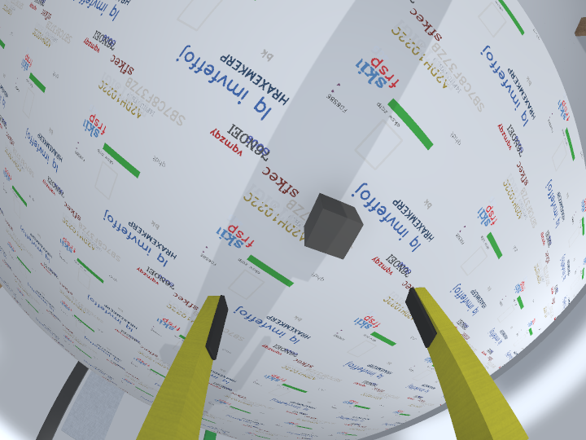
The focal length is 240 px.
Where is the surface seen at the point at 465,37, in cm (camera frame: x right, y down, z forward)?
(15.8, -16.7, 13.9)

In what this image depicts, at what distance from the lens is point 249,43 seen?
0.516 feet

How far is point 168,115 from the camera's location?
0.18 metres

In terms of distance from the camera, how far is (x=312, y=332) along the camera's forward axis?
29.2cm

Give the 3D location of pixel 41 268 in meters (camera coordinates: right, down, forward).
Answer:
(-0.479, 0.092, 0.281)

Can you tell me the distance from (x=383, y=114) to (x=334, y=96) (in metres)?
0.04

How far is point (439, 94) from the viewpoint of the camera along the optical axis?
0.17 metres

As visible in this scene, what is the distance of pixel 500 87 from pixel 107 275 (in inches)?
20.60

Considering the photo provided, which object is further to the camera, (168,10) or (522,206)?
(522,206)

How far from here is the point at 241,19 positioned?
5.80 inches

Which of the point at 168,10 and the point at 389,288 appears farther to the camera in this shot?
the point at 389,288

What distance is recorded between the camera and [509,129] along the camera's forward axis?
17.2 cm

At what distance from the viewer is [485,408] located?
4.3 centimetres

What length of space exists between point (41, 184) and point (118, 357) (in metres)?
0.39

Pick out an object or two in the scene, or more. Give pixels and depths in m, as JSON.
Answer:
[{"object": "cube", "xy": [332, 226], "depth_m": 0.186}]

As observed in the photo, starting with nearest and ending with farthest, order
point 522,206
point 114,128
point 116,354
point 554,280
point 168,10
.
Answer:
point 168,10
point 114,128
point 522,206
point 554,280
point 116,354

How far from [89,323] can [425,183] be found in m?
0.59

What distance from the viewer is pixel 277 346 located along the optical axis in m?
0.31
